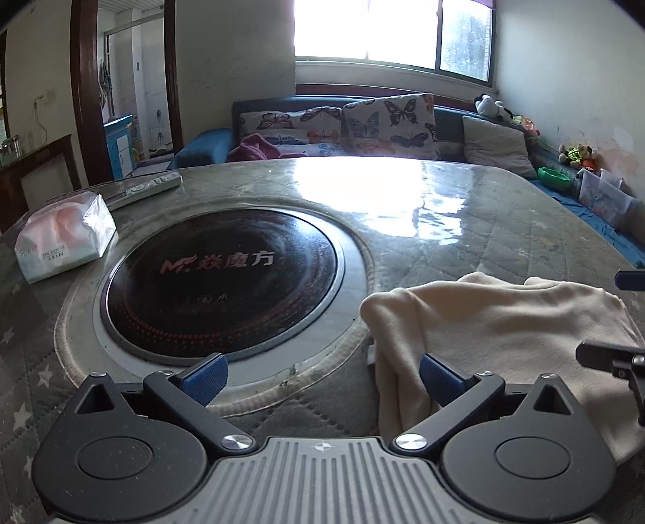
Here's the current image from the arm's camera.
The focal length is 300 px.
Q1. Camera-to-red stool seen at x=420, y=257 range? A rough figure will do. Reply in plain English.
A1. I don't see any red stool in this image.

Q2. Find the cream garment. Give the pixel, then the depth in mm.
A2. x=504, y=322, 170 mm

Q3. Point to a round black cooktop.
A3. x=221, y=269

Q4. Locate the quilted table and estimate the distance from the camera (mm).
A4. x=464, y=225, 334 mm

